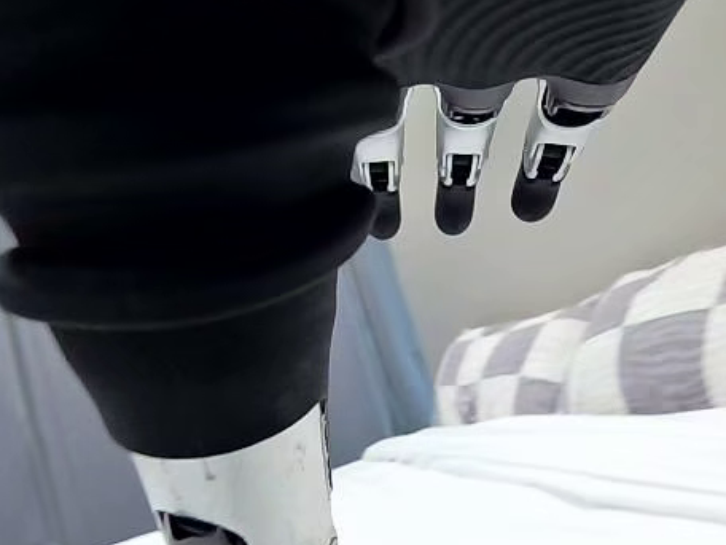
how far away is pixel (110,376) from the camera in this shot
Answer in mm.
63 millimeters
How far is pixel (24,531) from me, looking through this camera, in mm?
1003 millimeters
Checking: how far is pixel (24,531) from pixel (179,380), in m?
1.289 meters
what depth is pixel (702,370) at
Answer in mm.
535 millimeters
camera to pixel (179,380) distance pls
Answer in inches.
2.4 inches
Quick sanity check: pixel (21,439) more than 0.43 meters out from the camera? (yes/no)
yes
